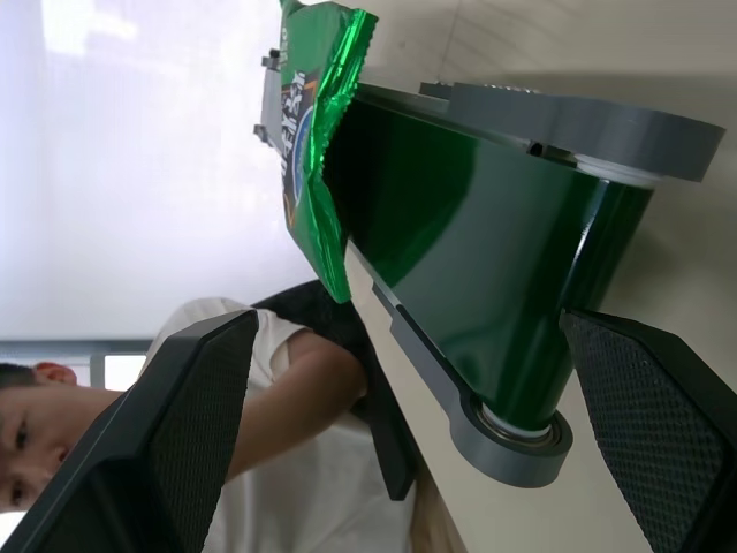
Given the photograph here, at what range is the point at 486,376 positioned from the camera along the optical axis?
13.1 centimetres

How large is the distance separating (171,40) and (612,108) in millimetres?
904

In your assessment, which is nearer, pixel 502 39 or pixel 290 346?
pixel 502 39

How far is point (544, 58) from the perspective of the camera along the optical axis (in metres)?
0.232

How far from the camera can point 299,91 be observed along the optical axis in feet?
0.694

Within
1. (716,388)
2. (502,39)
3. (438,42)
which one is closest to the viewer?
(716,388)

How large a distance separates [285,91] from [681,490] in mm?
241

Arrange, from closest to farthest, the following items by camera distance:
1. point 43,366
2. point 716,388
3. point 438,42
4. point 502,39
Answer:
1. point 716,388
2. point 502,39
3. point 438,42
4. point 43,366

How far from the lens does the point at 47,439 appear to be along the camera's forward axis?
1.647ft

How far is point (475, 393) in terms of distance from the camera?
13.8 centimetres

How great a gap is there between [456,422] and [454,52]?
0.273 m

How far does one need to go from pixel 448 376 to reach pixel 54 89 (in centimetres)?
94.3

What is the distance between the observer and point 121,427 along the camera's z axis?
0.060 m

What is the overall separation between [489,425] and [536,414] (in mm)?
14

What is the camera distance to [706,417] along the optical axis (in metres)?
0.060

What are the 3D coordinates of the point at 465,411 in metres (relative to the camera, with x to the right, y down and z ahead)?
(0.030, 0.040, 0.136)

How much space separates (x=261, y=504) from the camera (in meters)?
0.607

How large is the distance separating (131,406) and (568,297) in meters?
0.094

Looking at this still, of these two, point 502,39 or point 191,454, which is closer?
point 191,454

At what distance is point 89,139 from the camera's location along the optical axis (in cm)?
83.9

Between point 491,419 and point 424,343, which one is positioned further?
point 424,343

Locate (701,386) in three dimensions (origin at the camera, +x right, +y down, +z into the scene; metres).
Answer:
(0.049, 0.016, 0.065)

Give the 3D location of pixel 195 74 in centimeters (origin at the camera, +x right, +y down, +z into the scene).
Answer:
(-31.9, -38.0, 83.6)
